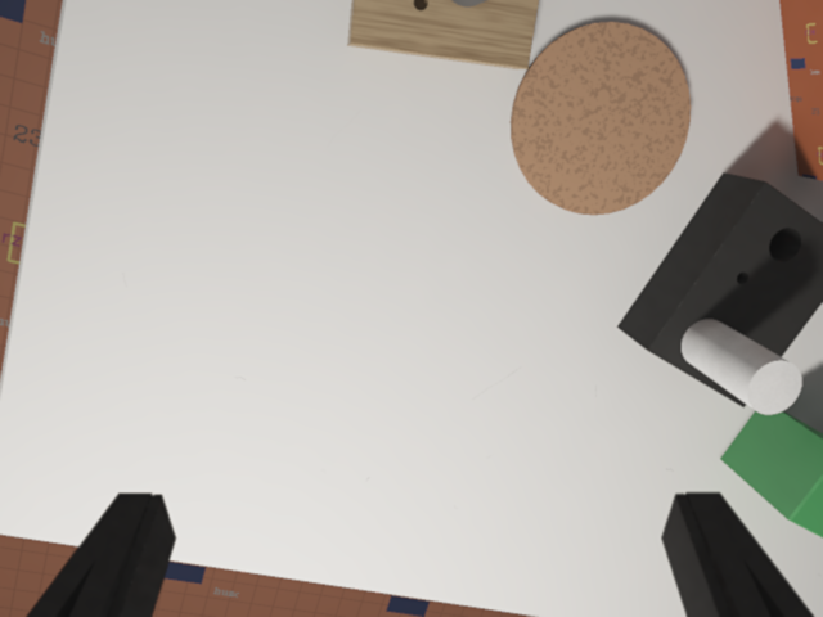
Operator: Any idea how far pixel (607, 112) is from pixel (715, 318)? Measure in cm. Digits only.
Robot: 12.1
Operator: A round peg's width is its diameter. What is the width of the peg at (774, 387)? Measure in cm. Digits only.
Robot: 2.6
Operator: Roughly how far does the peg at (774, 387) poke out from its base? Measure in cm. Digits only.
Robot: 5.9
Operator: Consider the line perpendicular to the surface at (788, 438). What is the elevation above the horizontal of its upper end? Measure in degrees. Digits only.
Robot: 0
